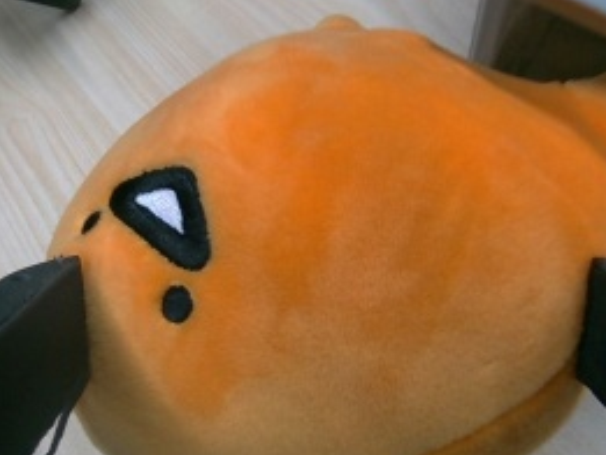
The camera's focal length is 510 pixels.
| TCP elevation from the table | 78mm |
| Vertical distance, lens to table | 185mm |
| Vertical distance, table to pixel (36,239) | 0mm |
